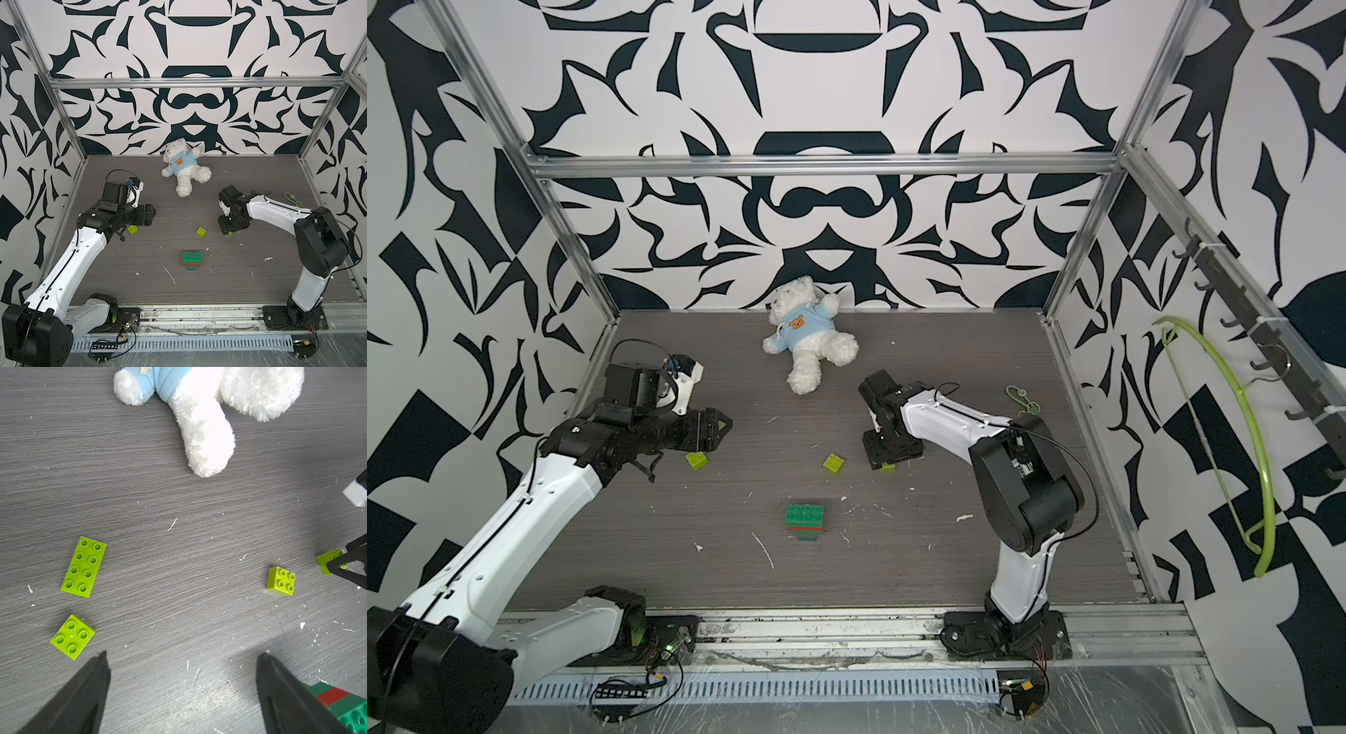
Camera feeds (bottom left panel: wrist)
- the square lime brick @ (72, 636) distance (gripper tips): 174 mm
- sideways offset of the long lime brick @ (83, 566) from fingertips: Left by 112 mm
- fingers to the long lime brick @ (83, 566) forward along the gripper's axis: 153 mm
